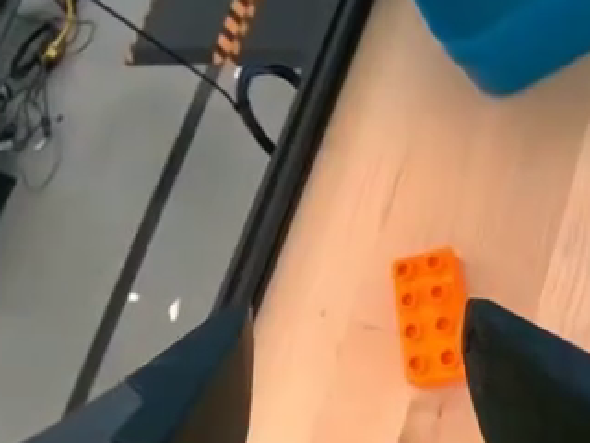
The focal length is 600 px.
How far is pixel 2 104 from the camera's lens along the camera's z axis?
2453 millimetres

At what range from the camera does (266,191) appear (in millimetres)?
379

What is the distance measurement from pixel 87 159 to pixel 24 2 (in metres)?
1.063

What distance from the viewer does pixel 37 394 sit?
1768mm

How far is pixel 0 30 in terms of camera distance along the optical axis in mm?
2581

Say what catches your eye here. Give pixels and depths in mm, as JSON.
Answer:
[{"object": "orange studded brick", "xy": [432, 318], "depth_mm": 288}]

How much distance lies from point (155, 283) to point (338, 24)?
4.493 feet

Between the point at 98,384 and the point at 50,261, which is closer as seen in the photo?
the point at 98,384

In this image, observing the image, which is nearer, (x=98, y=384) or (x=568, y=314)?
(x=568, y=314)

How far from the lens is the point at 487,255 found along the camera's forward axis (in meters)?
0.305

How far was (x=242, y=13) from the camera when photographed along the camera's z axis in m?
1.861

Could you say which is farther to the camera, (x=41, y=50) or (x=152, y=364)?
(x=41, y=50)

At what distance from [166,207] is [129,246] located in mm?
166

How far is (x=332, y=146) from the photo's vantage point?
38.6 cm

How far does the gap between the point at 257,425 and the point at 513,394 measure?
0.278 m

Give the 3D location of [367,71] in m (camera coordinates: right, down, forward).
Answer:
(0.048, -0.099, 0.394)

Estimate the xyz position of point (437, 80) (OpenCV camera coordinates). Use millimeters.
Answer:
(87, -85, 361)

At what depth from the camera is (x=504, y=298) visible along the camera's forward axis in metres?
0.292
